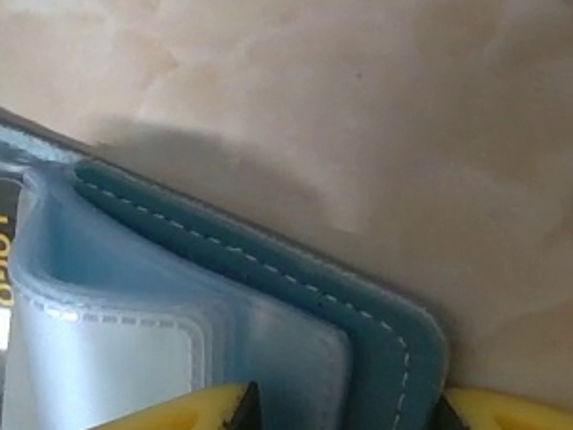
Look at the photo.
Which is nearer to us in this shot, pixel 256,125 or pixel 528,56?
pixel 528,56

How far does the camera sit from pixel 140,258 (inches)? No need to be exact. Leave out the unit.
4

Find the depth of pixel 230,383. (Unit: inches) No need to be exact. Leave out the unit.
4

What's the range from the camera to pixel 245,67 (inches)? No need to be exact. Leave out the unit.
4

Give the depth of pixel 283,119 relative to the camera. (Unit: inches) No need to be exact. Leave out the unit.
4

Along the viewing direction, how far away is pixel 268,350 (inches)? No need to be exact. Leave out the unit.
4

